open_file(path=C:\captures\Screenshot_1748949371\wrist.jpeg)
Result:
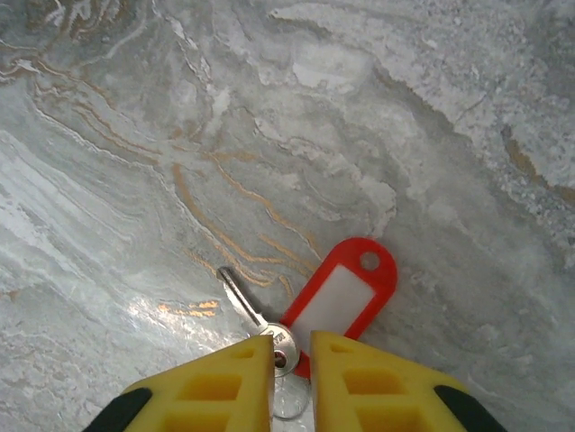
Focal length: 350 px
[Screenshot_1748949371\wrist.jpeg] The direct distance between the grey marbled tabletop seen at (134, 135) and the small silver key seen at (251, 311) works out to 8 cm.
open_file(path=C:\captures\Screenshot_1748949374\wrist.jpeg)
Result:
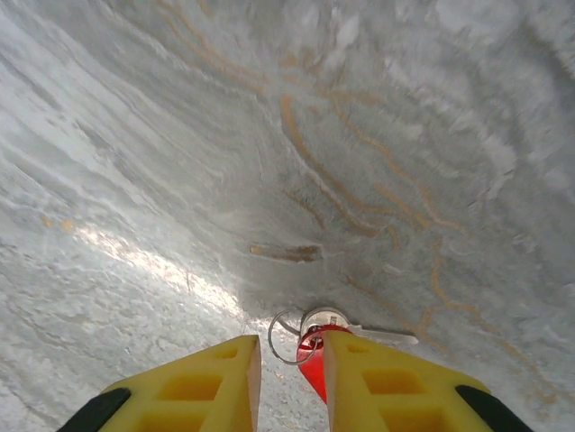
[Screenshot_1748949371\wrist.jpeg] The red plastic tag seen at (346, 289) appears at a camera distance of 10 cm.
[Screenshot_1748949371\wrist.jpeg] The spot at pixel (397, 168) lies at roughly 11 cm from the camera.
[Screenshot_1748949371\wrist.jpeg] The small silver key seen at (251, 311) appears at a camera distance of 12 cm.
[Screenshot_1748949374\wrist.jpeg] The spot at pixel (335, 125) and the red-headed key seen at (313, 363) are 8 cm apart.
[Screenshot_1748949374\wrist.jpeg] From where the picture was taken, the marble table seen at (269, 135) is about 11 cm away.
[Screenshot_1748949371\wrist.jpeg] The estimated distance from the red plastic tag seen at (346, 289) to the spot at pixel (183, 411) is 6 cm.
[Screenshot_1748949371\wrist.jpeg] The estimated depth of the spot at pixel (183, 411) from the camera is 6 cm.
